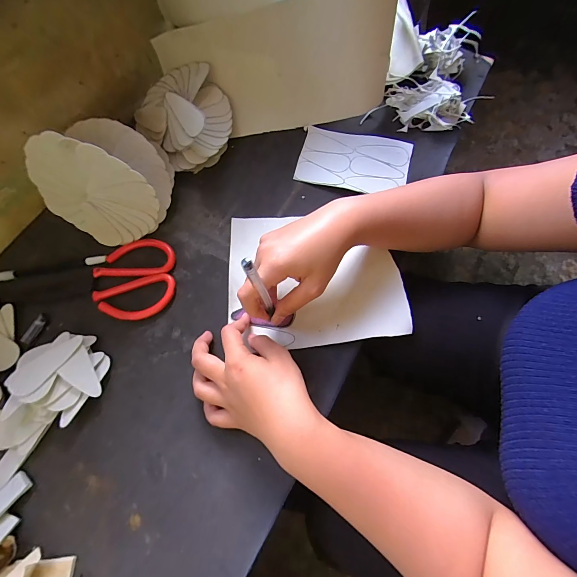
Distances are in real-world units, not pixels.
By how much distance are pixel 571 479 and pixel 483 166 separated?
995 mm

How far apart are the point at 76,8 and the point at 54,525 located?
1.780 feet

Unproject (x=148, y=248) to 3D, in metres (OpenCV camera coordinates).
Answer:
(-0.175, -0.053, 0.395)

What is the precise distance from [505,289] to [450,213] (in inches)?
6.41

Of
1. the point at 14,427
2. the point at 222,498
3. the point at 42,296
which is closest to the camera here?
the point at 222,498

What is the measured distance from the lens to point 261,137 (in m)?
0.437

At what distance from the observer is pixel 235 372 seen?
0.286m

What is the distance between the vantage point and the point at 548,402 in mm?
240

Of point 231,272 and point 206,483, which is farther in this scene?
point 231,272

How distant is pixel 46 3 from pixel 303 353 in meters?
0.473

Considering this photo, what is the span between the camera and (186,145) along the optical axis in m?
0.394

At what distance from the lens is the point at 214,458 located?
0.316 meters

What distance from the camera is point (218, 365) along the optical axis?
31.0 cm

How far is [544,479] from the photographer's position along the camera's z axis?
0.226 m

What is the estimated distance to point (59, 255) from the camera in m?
0.401

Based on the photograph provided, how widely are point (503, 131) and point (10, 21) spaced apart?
1.168 meters

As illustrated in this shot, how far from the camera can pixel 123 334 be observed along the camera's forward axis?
1.198 feet

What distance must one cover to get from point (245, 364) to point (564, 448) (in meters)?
0.248

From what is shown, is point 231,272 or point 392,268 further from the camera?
point 231,272

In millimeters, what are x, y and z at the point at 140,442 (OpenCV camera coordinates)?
(-144, 149, 325)

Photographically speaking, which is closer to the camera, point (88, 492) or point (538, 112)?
point (88, 492)

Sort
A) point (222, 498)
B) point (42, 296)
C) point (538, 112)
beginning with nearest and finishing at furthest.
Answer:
point (222, 498) < point (42, 296) < point (538, 112)

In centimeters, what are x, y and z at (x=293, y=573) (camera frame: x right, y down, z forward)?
(1.4, 56.5, 66.6)
